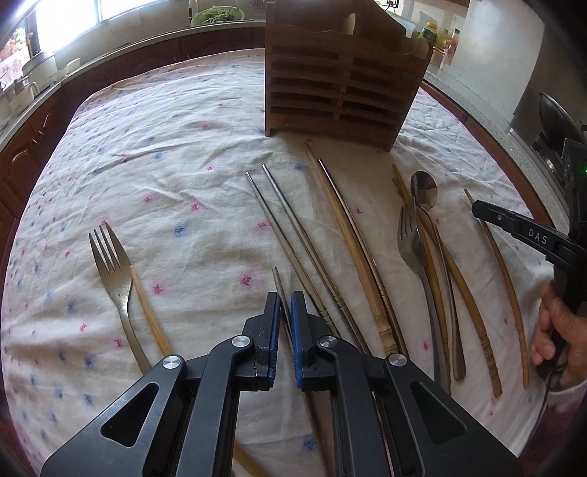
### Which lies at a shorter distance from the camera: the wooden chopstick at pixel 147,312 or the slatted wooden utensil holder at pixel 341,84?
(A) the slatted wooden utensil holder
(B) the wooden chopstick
(B)

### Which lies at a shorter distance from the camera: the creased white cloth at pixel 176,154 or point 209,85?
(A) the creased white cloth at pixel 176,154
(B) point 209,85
(A)

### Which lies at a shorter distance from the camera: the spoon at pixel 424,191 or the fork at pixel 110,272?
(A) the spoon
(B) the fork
(B)

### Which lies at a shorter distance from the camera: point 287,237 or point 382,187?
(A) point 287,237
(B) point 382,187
(A)

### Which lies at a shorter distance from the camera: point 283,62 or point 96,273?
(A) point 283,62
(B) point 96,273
(B)

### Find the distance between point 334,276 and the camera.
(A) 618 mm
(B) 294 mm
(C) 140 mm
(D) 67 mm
(C)

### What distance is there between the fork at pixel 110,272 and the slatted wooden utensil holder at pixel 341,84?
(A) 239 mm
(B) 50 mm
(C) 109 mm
(A)

